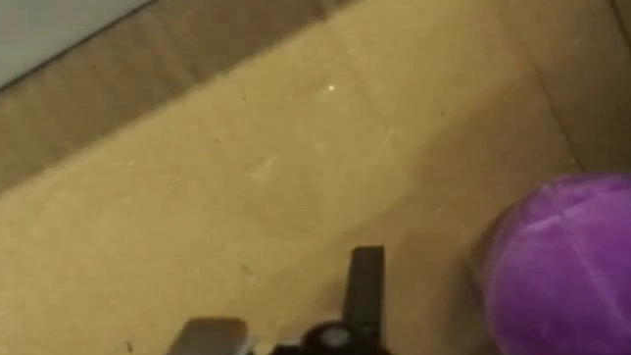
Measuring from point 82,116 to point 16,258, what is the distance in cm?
4.1

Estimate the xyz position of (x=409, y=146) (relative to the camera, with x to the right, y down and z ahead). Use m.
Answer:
(0.024, -0.008, 0.185)

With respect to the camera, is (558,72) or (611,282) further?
(558,72)

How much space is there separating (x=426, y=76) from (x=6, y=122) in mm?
103

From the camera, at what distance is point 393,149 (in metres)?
0.186

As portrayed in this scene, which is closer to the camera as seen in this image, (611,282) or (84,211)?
(611,282)

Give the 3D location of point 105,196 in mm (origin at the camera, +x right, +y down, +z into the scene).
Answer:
(-52, 5, 191)

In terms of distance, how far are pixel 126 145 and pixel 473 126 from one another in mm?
87

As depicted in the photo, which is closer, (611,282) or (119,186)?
(611,282)

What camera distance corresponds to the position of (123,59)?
0.604 feet

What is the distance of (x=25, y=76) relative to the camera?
186 mm

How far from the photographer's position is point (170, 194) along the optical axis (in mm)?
191

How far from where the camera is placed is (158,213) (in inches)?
7.56

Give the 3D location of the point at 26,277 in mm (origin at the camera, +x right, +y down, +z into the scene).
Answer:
(-73, 26, 197)

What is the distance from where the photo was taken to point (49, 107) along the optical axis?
18.7 cm

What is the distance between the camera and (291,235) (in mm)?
192

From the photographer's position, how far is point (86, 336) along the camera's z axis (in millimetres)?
200

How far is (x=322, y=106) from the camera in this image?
0.184m

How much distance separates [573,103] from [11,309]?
6.13 inches

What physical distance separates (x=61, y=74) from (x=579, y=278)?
132 millimetres
